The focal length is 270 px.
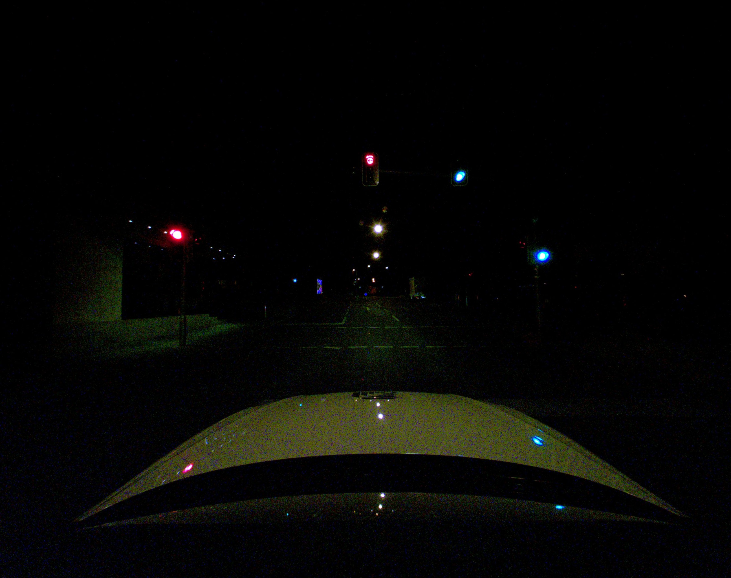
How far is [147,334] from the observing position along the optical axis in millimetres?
8123

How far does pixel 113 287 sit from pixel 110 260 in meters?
0.68

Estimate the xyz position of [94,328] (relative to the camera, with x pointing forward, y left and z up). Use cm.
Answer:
(662, 669, -98)

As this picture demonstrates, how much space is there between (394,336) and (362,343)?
1551 millimetres

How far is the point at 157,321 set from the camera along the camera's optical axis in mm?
8511

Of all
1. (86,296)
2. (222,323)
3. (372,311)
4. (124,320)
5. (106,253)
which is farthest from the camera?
(372,311)

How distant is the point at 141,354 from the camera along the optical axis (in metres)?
6.48

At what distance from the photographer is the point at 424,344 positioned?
7.60 m

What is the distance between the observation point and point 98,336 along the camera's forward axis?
6.69 metres

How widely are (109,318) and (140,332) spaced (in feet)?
3.39

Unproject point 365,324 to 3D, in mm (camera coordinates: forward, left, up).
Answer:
(12086, 219, -1629)

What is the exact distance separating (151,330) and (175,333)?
1023 mm

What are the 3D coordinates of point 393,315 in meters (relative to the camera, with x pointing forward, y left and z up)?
(16.33, -1.37, -1.66)

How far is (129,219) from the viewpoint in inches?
255

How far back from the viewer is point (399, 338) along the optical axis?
8750 mm

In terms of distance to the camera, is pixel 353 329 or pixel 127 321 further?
pixel 353 329

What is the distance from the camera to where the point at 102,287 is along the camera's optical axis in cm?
683

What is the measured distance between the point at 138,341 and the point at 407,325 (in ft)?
29.8

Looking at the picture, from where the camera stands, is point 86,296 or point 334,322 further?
point 334,322

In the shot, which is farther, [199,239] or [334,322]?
[334,322]

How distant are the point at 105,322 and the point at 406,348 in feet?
25.0

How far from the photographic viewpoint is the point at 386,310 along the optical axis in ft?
66.3

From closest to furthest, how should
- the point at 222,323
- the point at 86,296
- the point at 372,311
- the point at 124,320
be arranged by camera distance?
the point at 86,296, the point at 124,320, the point at 222,323, the point at 372,311
